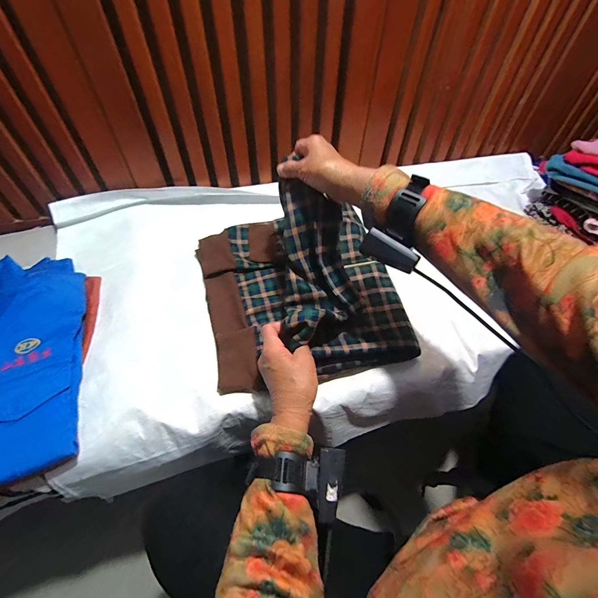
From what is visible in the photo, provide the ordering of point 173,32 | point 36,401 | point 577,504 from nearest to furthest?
point 577,504 < point 36,401 < point 173,32

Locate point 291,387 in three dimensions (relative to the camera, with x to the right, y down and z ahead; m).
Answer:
(-0.009, 0.104, 0.347)

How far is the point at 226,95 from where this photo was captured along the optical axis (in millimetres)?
528

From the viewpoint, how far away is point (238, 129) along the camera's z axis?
0.573m

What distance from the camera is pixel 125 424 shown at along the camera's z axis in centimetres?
40.0

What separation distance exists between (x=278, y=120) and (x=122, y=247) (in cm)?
38.6

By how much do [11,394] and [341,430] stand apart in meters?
0.465

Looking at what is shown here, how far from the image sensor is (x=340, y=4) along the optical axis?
1.549 feet

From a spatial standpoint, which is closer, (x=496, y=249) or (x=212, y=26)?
(x=496, y=249)

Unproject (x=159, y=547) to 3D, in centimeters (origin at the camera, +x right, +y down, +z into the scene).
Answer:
(-15.4, 27.4, 32.7)

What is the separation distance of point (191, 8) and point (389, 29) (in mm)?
320

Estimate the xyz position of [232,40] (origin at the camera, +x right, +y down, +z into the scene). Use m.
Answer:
(-0.106, -0.413, 0.474)

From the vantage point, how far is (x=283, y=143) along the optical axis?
603mm

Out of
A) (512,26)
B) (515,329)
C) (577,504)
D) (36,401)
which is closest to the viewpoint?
(577,504)

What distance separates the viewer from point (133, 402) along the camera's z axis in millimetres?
414

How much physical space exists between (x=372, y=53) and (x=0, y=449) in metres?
0.808

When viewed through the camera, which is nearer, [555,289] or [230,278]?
[555,289]

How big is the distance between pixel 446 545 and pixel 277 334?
0.886 ft

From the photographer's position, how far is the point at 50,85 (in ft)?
1.523

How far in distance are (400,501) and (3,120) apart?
0.982m

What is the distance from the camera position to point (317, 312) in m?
0.379

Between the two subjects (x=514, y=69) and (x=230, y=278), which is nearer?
(x=230, y=278)

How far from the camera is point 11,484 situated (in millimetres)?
362
